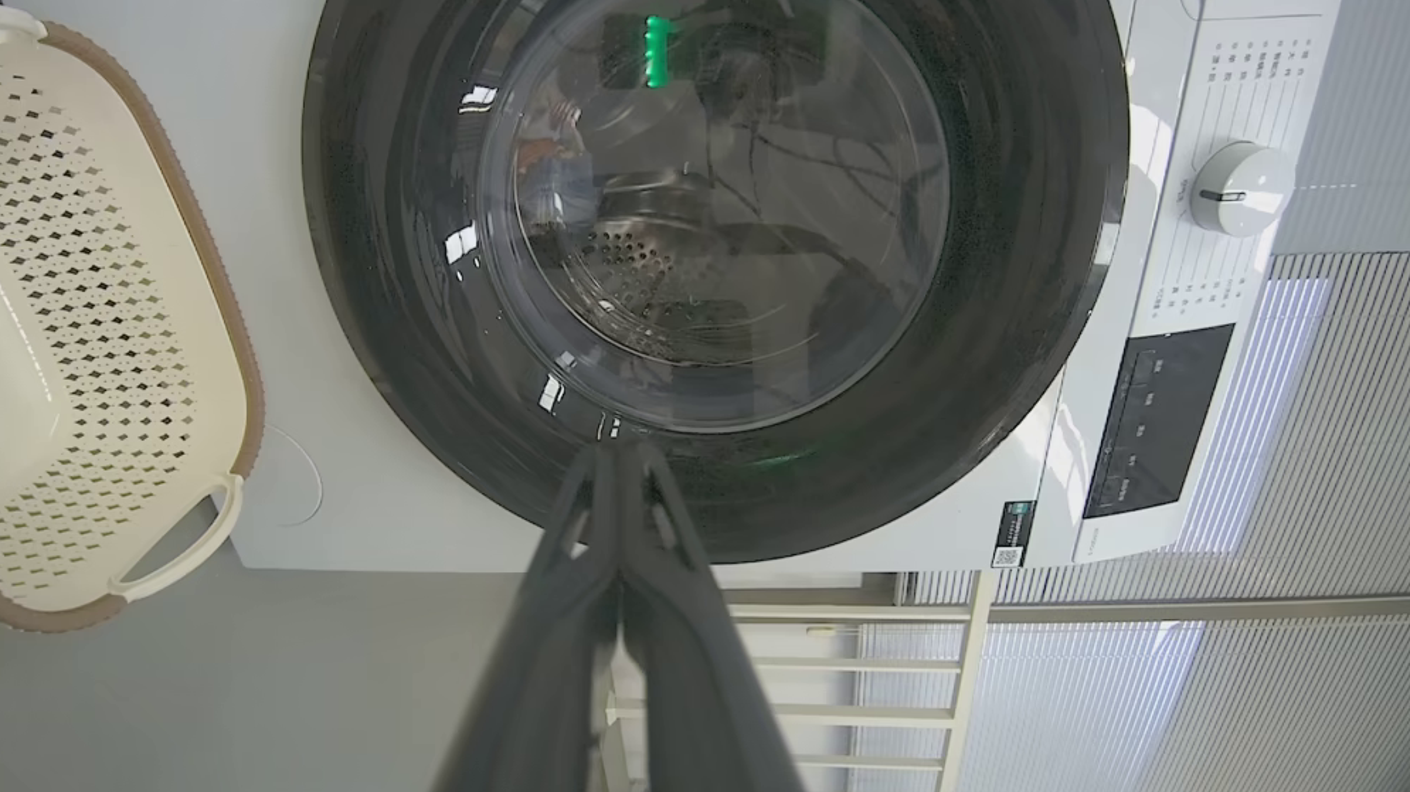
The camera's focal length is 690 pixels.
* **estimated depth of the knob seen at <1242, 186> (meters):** 0.367
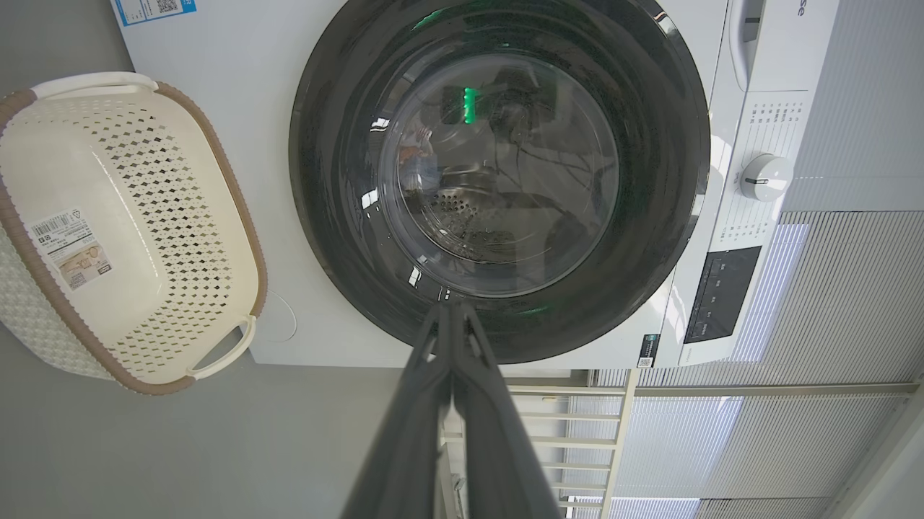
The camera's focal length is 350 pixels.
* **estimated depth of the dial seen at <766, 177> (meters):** 0.368
